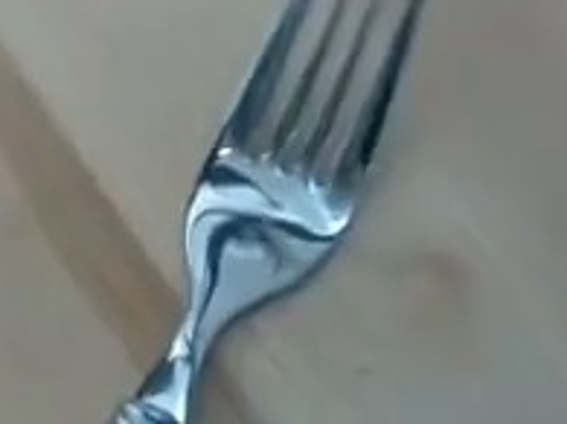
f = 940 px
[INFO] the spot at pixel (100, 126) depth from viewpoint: 6 inches
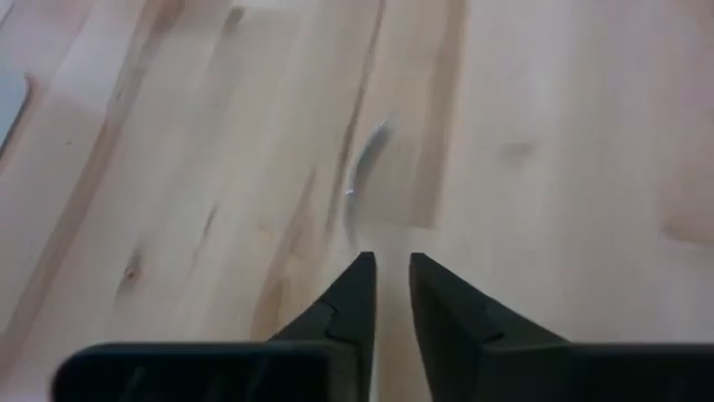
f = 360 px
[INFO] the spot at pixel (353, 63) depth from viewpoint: 7 inches
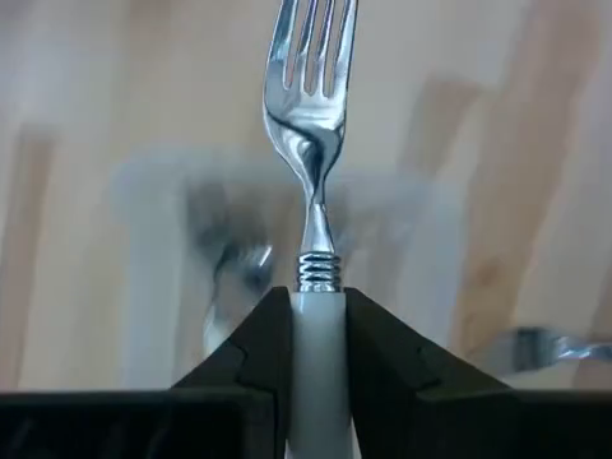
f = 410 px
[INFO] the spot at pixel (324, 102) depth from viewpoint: 4 inches
